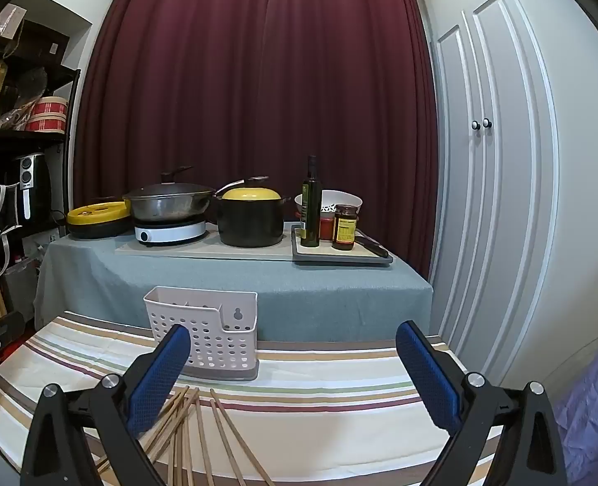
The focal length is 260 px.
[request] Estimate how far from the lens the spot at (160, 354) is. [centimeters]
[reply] 8.0 cm
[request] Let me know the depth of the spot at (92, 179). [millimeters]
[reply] 939 mm
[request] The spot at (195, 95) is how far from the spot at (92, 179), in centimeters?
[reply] 66.2 cm
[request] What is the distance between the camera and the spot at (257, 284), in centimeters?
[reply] 61.9 cm
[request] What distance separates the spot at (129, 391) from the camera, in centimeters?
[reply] 5.8 cm
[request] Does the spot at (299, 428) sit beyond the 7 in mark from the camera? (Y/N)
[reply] Y
